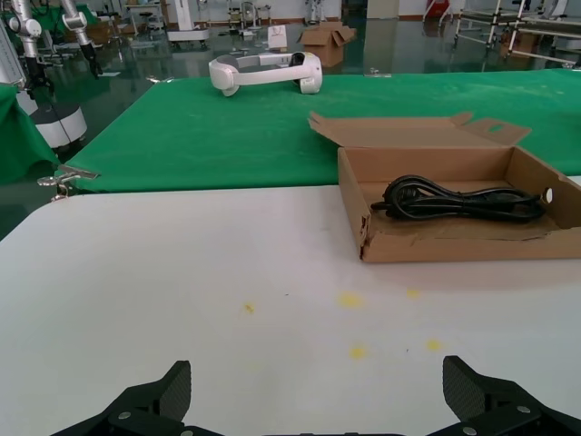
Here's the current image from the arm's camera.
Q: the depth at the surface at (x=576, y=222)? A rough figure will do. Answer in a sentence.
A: Its depth is about 404mm.
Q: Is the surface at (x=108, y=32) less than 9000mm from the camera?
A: Yes.
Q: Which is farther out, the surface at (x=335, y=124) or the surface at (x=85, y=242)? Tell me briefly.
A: The surface at (x=335, y=124), I'd say.
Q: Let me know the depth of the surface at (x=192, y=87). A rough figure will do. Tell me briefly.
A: 994mm from the camera.
